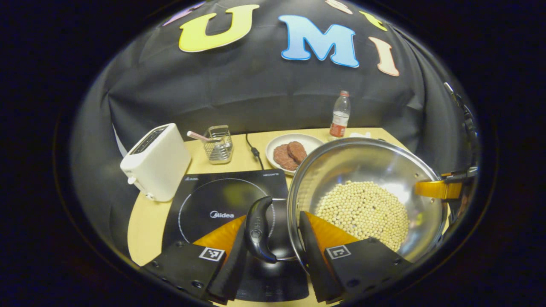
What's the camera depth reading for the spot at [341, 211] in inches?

About 7.0 in

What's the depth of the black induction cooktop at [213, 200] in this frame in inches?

About 10.6 in

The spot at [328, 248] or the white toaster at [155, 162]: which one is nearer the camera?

The spot at [328, 248]

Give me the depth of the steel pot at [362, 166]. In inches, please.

About 8.5 in

